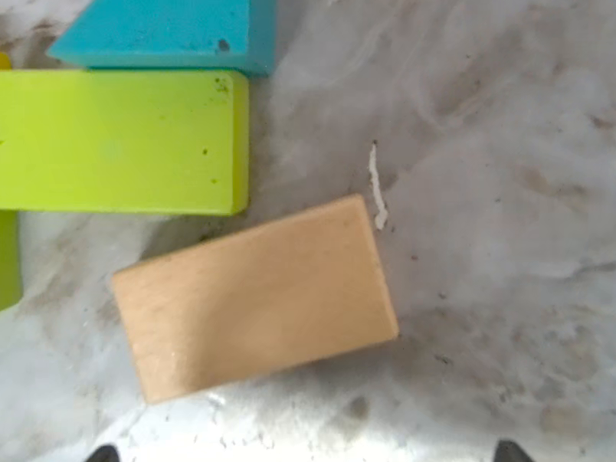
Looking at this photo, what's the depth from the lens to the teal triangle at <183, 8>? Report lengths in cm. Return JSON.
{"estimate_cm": 9.7}

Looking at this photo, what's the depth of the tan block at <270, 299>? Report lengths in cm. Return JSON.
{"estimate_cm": 11.2}

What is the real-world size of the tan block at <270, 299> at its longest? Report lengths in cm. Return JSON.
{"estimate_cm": 5.8}

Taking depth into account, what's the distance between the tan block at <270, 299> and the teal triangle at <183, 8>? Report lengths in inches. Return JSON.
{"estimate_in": 2.3}

